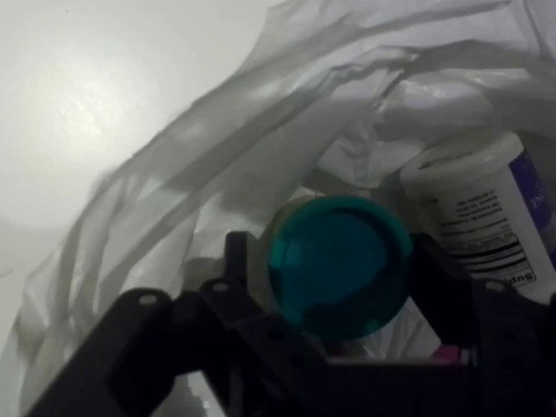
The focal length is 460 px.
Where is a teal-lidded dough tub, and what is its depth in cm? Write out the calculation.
Location: (339, 271)
Edges: (329, 342), (339, 195)
Size in pixels = sqrt((339 - 329)^2 + (342 - 195)^2) = 147 px
True size ≈ 5.0 cm
Distance = focal length * true size / size in pixels = 460 * 5.0 / 147 = 15.6 cm
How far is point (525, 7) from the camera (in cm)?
13.4
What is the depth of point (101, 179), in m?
0.202
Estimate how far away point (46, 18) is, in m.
0.192
